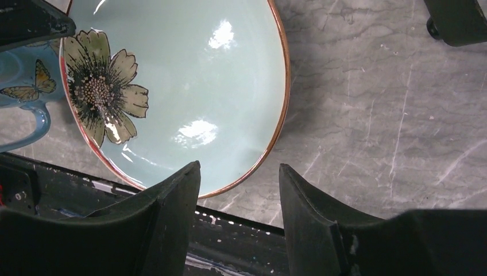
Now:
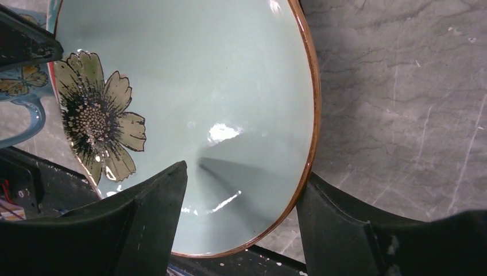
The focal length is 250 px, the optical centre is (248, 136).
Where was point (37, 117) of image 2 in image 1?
[43, 120]
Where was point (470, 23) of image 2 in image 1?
[393, 42]
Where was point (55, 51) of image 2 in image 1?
moved
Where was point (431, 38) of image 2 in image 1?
[370, 51]
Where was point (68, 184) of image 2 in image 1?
[67, 184]
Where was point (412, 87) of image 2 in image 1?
[360, 86]
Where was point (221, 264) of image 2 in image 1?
[219, 241]
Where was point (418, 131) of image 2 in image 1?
[366, 118]
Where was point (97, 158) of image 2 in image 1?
moved
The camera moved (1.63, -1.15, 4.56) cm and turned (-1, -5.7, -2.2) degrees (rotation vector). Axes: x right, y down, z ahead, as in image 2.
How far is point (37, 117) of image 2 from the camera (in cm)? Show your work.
Same point in image 1: (43, 120)
Lens distortion: small
With the camera's turn undone = (43, 120) rotated by (1, 5.7, 2.2) degrees = (82, 110)
Shift in x = 82 - 37 = 45 px
Pixels from centre = 82 - 248 = -166 px
Depth = (focal length * move right - pixels from centre * move ahead) / shift = (250 * 1.63 - (-166) * 4.56) / 45 = (407.5 - (-756.96)) / 45 = 1164.46 / 45 = 25.9 cm
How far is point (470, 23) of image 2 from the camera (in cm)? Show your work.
Same point in image 1: (393, 42)
Lens distortion: small
With the camera's turn undone = (393, 42) rotated by (1, 5.7, 2.2) degrees = (434, 37)
Shift in x = 434 - 470 = -36 px
Pixels from centre = 434 - 248 = 186 px
Depth = (focal length * move right - pixels from centre * move ahead) / shift = (250 * 1.63 - 186 * 4.56) / (-36) = (407.5 - 848.16) / (-36) = -440.66 / (-36) = 12.2 cm
